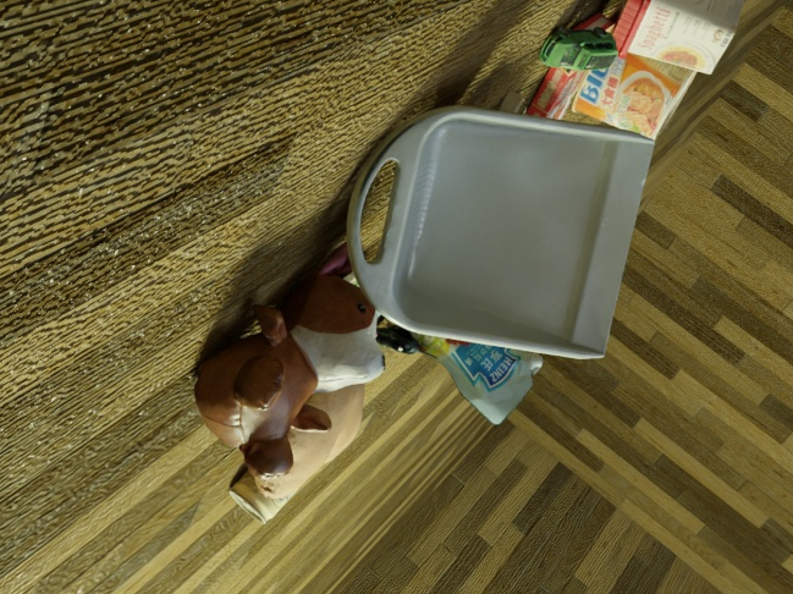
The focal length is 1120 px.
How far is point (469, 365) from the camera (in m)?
1.38
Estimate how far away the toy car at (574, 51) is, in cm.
119.5
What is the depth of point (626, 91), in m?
1.35
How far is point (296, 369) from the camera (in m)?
0.90
